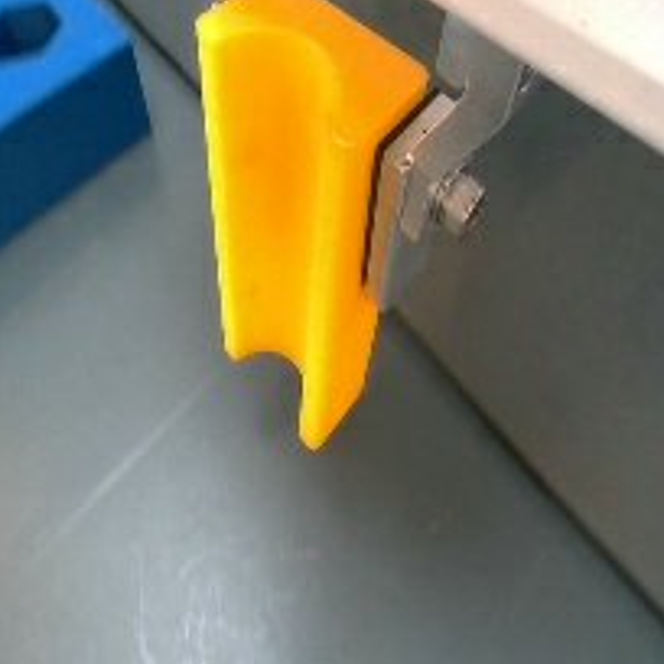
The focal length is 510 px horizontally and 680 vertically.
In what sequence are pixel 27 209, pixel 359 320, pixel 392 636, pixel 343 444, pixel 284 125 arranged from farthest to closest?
1. pixel 27 209
2. pixel 343 444
3. pixel 392 636
4. pixel 359 320
5. pixel 284 125

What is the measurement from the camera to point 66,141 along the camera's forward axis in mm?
262

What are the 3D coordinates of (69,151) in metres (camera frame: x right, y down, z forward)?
(-0.144, -0.075, 0.266)

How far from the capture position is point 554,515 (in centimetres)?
22.6

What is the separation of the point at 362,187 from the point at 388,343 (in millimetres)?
145

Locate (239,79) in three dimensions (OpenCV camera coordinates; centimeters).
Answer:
(-2.3, -4.7, 12.2)

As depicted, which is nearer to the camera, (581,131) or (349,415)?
(581,131)

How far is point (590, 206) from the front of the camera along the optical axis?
8.14 inches

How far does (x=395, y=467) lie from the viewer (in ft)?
0.754

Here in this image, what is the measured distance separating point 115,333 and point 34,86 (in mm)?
103

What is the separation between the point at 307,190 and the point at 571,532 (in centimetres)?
16.4

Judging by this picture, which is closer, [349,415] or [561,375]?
[561,375]

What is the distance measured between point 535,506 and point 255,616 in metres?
0.123

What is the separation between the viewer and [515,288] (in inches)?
8.79

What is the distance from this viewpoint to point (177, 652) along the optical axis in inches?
7.68

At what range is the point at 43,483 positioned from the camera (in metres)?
0.216

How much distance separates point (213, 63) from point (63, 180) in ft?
0.650

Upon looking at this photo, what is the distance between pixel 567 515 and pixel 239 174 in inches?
7.03

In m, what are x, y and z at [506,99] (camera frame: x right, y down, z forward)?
(0.033, -0.033, 0.096)

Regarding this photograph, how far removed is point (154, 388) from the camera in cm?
23.7

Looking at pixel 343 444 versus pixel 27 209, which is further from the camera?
pixel 27 209

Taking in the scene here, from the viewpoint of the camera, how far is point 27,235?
26.7 centimetres

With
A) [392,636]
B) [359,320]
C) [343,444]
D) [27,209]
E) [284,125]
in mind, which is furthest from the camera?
[27,209]
